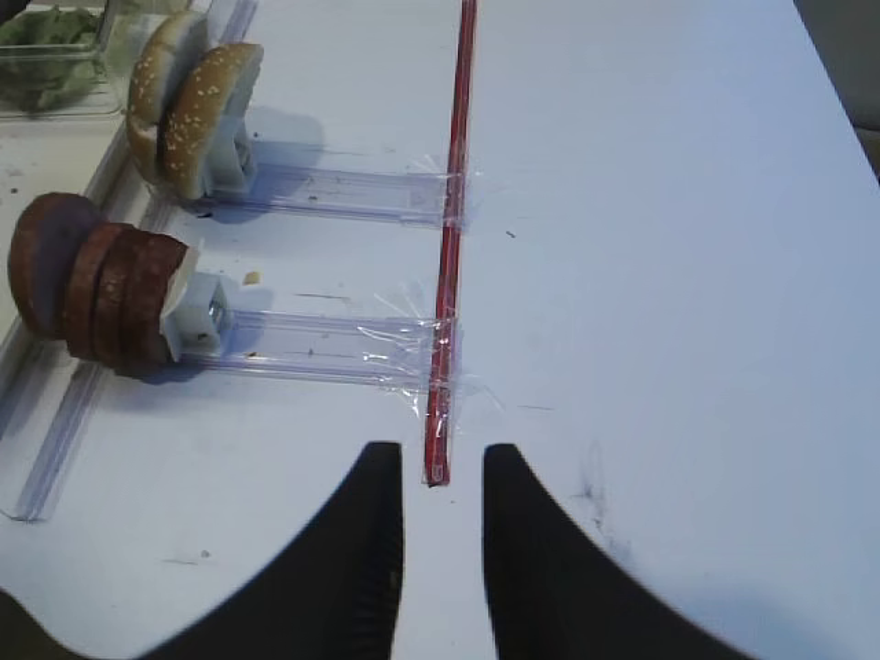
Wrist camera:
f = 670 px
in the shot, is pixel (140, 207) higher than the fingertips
Yes.
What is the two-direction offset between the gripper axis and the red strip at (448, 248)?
It's 0.005 metres to the right and 0.045 metres down in the gripper's frame.
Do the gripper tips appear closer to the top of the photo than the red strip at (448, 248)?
No.
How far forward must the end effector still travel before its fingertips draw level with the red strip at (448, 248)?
Roughly 0.279 metres.
